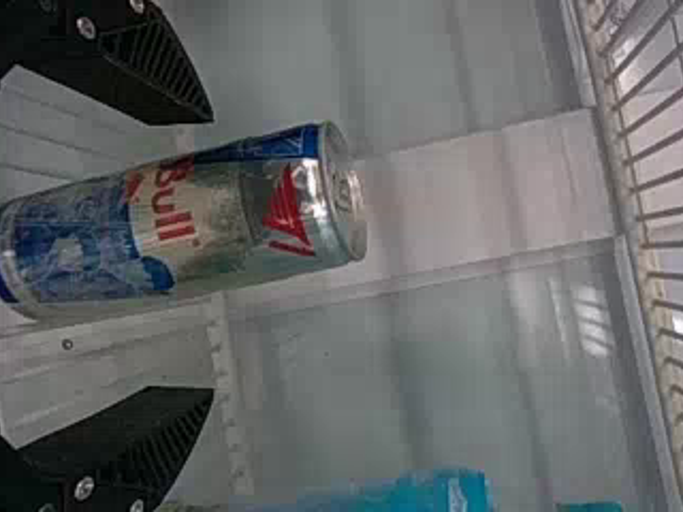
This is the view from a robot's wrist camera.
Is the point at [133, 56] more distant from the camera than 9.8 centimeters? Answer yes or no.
Yes
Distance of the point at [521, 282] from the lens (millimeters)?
~303 millimeters
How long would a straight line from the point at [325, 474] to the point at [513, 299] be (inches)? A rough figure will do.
~7 inches
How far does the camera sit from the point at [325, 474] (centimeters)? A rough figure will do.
~34 centimeters
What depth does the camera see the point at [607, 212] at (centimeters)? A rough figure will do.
~27 centimeters
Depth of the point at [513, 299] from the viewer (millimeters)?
~305 millimeters
